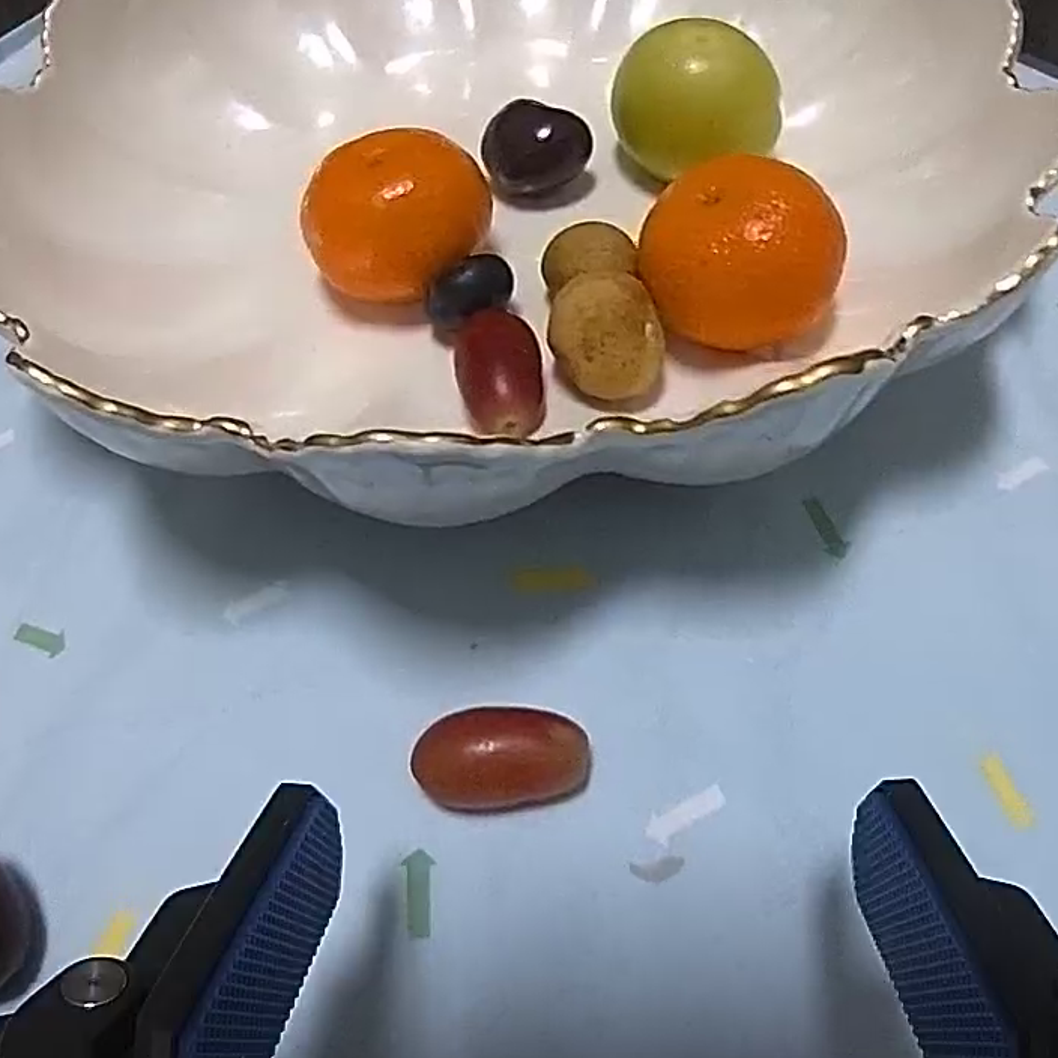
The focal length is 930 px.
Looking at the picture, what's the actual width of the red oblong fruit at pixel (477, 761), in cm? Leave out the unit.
1.8

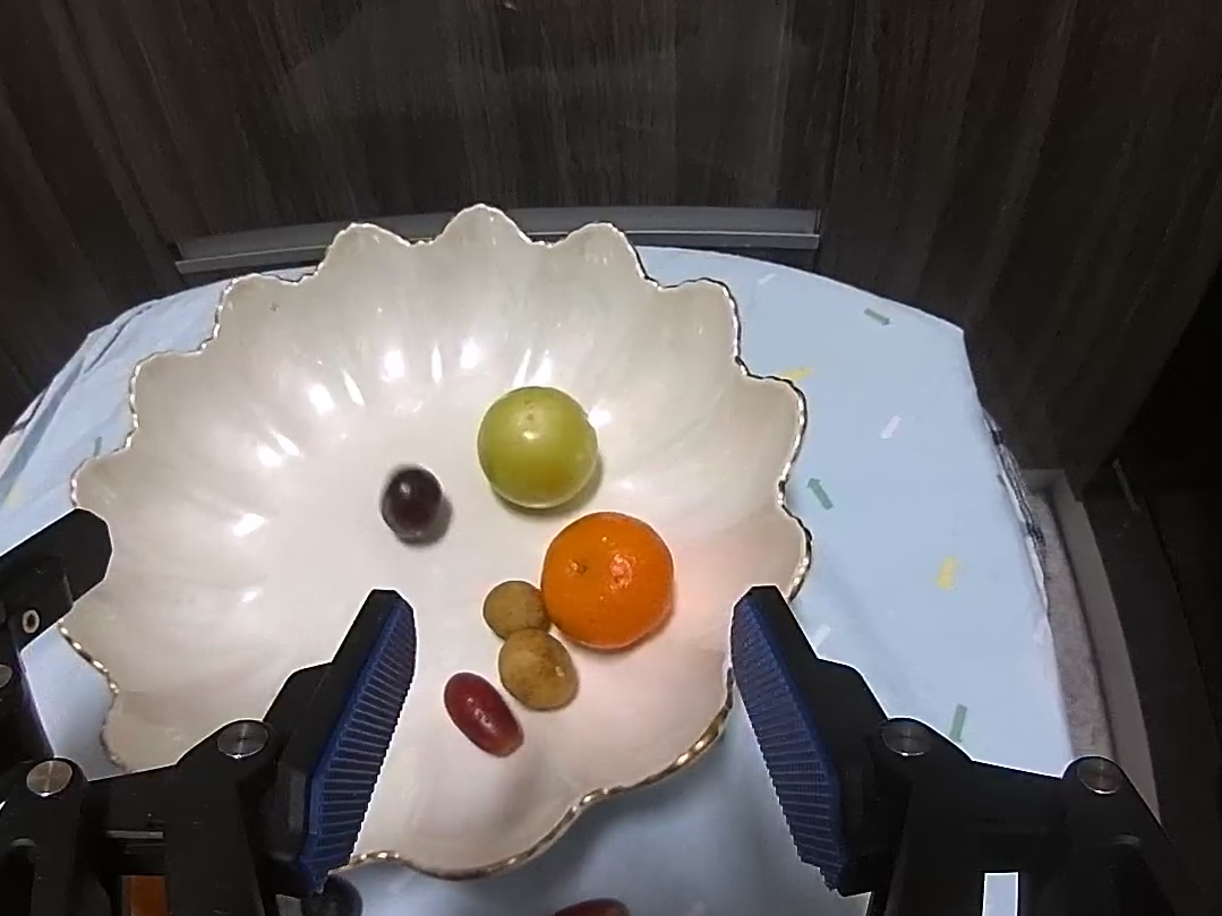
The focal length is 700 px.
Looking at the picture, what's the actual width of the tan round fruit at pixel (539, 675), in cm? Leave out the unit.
2.6

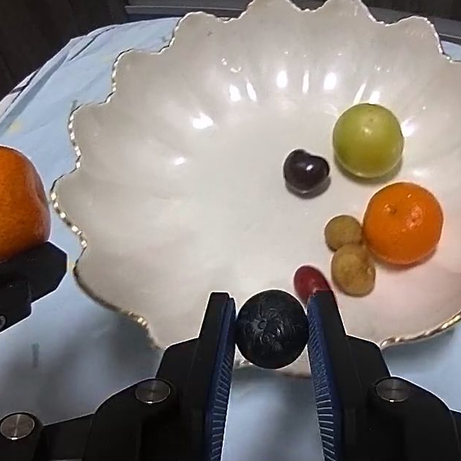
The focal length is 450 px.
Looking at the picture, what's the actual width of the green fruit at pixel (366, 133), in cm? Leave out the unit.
4.6

